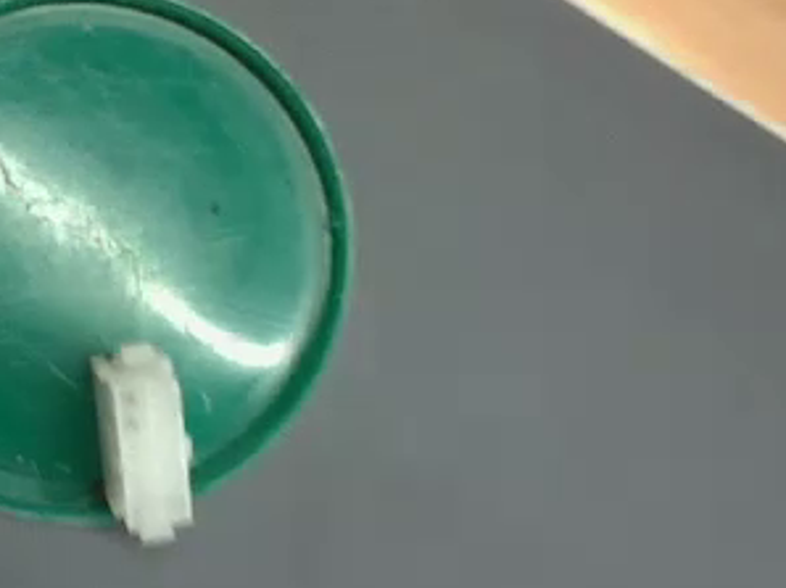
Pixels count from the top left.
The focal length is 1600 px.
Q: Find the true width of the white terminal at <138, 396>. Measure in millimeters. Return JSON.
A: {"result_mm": 14}
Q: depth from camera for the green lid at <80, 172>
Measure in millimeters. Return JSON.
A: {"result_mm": 265}
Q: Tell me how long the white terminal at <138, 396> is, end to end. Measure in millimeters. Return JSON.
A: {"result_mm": 33}
